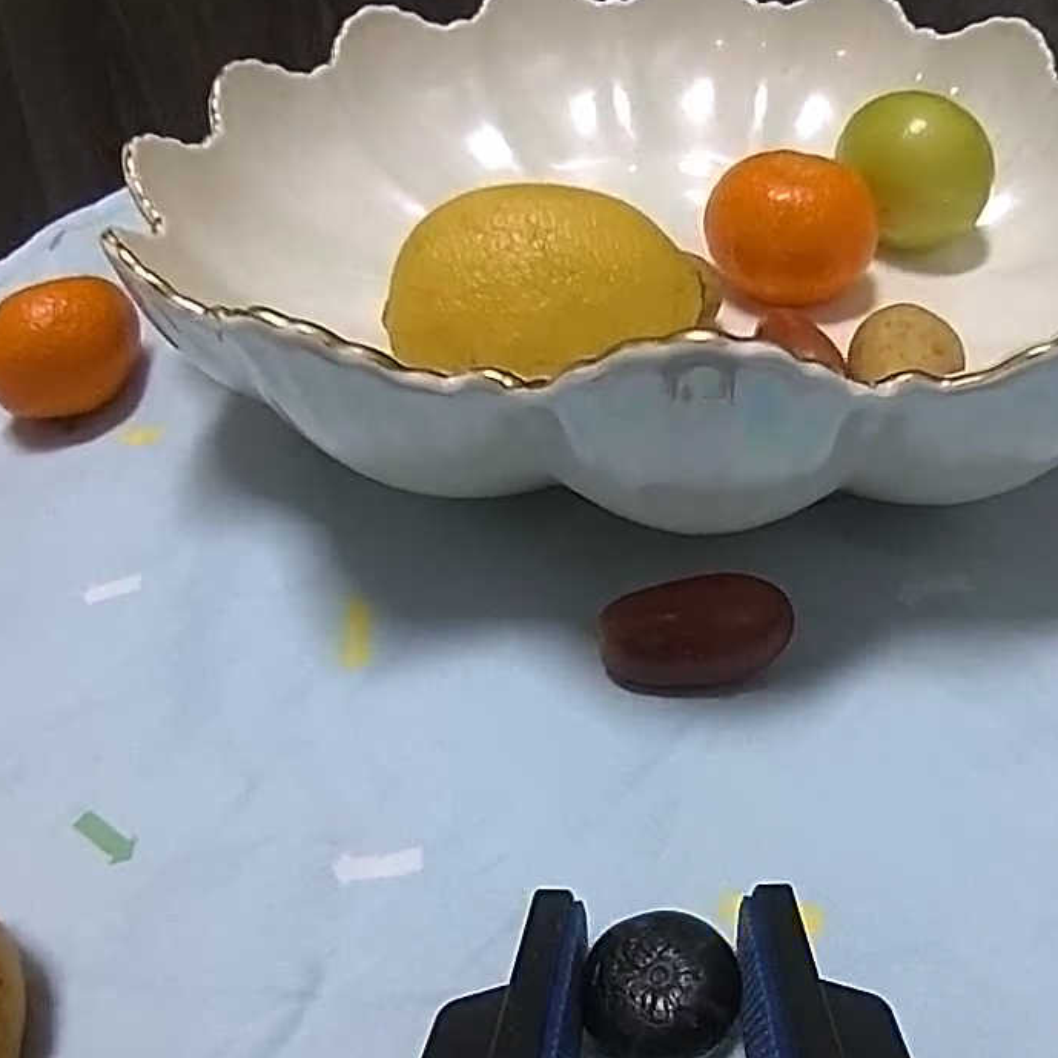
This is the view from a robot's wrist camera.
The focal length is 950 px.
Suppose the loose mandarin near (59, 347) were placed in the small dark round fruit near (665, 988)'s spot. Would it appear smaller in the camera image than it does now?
No
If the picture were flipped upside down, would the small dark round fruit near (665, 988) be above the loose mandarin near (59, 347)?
Yes
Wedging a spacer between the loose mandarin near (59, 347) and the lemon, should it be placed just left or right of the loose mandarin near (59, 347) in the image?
Right
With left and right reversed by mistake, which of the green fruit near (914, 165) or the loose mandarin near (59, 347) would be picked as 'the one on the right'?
The loose mandarin
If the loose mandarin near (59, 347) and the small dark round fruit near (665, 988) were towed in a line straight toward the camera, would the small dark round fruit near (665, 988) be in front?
Yes
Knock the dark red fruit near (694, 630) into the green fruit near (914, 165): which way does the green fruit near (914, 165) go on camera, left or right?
Right
